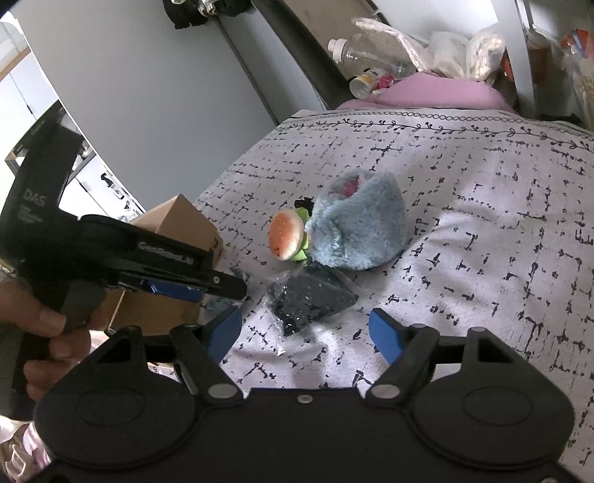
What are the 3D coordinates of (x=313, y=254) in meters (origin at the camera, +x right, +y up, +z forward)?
(0.008, -0.008, 0.229)

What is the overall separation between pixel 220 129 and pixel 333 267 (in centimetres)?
142.6

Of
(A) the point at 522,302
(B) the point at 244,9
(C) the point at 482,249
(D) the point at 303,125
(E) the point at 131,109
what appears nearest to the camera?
(A) the point at 522,302

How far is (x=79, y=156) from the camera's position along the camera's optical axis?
1760 millimetres

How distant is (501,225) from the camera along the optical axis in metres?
0.20

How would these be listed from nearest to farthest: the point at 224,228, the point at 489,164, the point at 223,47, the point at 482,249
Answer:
the point at 482,249
the point at 489,164
the point at 224,228
the point at 223,47

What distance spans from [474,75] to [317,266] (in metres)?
0.52

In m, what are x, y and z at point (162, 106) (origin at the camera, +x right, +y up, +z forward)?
(-0.725, 0.700, 1.146)

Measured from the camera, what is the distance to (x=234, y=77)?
4.388 ft

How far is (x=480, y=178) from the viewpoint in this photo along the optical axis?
239 mm

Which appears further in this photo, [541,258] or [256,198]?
[256,198]

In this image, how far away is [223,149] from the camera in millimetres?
1452

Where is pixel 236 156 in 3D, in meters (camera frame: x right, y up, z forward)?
(-0.396, 0.510, 1.517)

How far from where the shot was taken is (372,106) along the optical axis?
1.641 feet

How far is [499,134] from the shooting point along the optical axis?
0.26 meters

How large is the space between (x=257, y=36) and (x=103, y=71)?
796 mm

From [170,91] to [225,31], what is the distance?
1.589 feet

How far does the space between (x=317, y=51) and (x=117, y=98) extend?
3.408ft

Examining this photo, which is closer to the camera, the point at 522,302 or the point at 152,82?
the point at 522,302

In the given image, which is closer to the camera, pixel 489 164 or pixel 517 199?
pixel 517 199

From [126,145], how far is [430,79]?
4.325ft

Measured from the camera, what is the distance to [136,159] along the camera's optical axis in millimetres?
1158

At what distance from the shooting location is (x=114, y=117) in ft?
3.29
